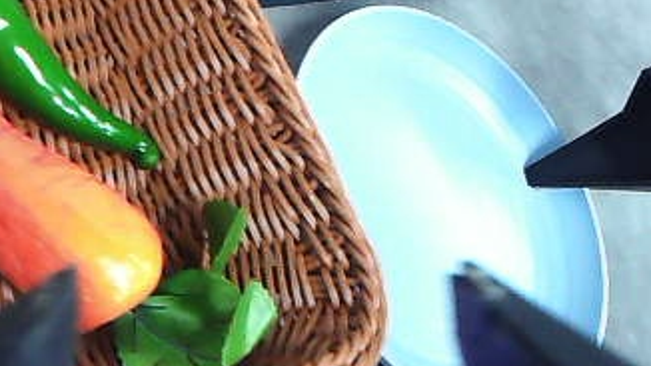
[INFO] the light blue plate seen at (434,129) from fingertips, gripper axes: Right 84mm, down 99mm and forward 315mm.
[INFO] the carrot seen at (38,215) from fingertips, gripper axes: Left 67mm, down 49mm and forward 121mm.
